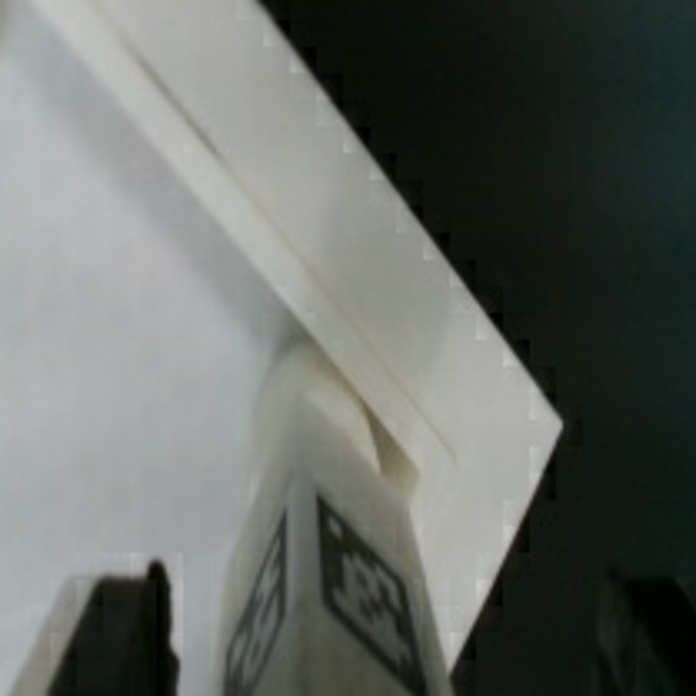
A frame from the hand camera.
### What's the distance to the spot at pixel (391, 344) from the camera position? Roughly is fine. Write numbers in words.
Thirteen centimetres

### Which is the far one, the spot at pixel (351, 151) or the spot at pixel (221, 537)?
The spot at pixel (221, 537)

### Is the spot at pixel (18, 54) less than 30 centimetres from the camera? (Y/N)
Y

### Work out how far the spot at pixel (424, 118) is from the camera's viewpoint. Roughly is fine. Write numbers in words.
Fifteen centimetres

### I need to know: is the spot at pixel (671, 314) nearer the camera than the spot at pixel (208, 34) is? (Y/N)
N

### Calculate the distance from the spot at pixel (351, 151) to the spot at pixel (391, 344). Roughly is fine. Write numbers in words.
Three centimetres

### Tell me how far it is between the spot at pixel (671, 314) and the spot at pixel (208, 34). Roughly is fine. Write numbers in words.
Fifteen centimetres

